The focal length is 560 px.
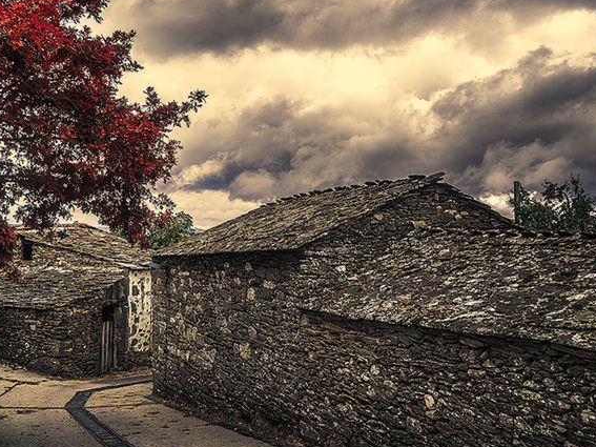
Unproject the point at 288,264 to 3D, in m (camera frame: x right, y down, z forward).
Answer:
(-0.21, 0.76, 10.71)

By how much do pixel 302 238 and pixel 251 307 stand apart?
211 centimetres

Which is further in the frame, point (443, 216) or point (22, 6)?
point (443, 216)

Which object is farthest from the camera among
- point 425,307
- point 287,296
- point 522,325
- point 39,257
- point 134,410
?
point 39,257

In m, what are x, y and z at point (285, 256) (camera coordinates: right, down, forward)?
(-0.27, 0.61, 10.78)

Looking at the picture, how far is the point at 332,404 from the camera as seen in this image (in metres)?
9.57

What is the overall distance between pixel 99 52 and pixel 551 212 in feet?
120

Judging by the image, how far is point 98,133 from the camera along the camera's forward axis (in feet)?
23.8

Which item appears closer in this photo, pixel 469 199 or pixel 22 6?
pixel 22 6

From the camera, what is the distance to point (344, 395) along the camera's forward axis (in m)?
9.32

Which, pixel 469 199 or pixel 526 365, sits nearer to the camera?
pixel 526 365

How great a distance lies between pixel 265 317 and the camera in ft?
36.9

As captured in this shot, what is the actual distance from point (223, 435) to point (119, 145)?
6.29 m

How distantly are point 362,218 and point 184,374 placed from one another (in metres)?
6.47

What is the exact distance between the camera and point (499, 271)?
839cm

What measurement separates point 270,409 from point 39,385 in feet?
32.0

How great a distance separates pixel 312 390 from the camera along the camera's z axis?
32.8ft

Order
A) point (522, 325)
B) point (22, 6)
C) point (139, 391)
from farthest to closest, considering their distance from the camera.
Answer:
point (139, 391)
point (522, 325)
point (22, 6)

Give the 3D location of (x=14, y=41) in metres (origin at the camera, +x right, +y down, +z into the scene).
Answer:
(-3.04, -1.95, 5.54)

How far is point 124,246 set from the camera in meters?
24.7

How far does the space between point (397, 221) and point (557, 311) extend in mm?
4902

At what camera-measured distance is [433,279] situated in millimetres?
9034

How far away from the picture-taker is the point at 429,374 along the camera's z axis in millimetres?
7927
